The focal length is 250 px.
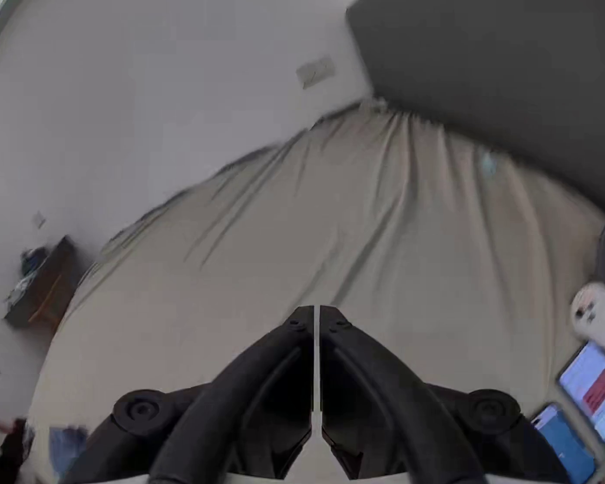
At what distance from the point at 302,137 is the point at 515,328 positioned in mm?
1176

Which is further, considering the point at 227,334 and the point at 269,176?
the point at 269,176

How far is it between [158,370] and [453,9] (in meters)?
1.088

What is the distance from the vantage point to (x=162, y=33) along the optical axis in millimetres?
756

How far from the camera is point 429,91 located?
0.626m

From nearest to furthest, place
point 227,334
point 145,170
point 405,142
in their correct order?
point 227,334 → point 405,142 → point 145,170

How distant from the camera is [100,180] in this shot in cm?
114.1

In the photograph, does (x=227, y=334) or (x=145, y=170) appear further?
(x=145, y=170)

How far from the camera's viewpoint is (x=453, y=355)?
28.8cm

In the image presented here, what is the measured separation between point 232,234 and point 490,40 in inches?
34.18

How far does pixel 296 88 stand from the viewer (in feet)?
3.462

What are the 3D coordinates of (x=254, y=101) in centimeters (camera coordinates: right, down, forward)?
(-24.4, -67.9, 106.7)

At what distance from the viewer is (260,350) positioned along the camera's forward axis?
80mm

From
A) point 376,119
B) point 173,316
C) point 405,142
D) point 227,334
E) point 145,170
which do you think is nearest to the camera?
point 227,334

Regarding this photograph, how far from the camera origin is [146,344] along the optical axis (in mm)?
562

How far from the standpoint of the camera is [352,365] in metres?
0.071

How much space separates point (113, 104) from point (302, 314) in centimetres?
147.5

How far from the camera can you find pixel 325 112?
115.2 centimetres

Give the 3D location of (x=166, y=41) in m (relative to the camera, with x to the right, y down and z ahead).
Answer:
(-0.671, -0.915, 0.791)

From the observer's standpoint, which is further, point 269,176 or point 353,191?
point 269,176

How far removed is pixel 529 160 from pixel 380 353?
60.9cm

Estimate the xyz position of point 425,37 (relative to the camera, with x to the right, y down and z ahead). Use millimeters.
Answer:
(345, -563, 466)
